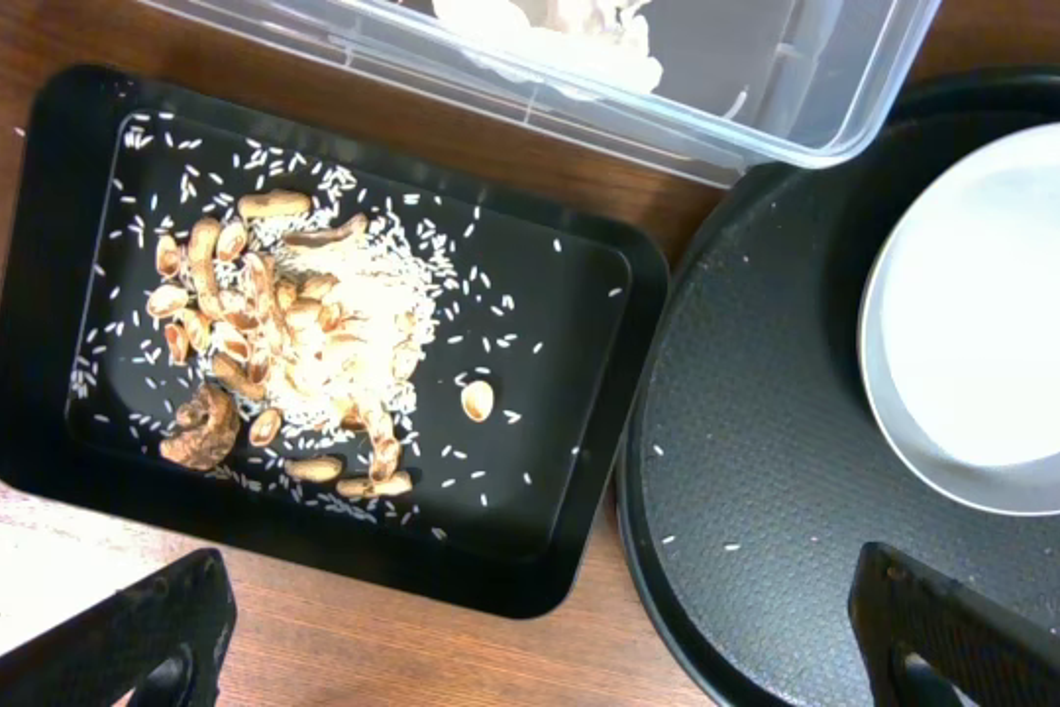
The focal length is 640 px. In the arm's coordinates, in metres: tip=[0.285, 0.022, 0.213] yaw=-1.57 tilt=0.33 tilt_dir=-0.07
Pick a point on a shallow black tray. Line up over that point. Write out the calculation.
Shallow black tray: at (477, 552)
Going straight down, the gripper lands at: (535, 365)
Error right in the image ≈ -0.029 m
Error up in the image ≈ -0.099 m
Image right, in the arm's axes = (cos(yaw), sin(yaw)) = (cos(-1.57), sin(-1.57)) = (0.001, -1.000)
Image up, in the arm's axes = (-sin(yaw), cos(yaw)) = (1.000, 0.001)
Move = error right × image right + error up × image up = -0.029 × (0.001, -1.000) + (-0.099) × (1.000, 0.001) = (-0.099, 0.029) m
Goal = tip + move = (0.285, 0.022) + (-0.099, 0.029) = (0.186, 0.051) m
Length of the move = √((-0.099)² + 0.029²) = 0.103 m
Lined up before moving (within 0.02 m)? 0.103 ≥ 0.02, so no
